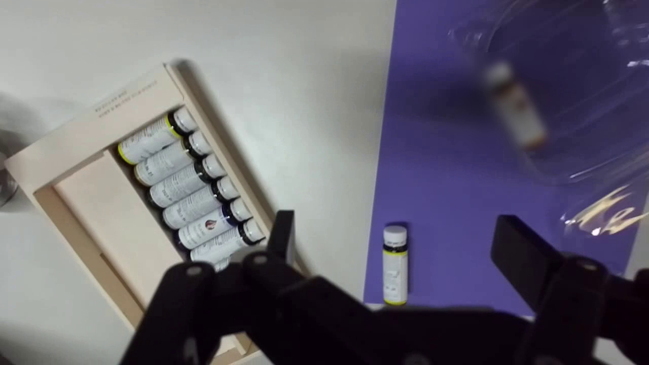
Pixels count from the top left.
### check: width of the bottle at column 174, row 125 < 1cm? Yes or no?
no

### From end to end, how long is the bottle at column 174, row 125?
7.4cm

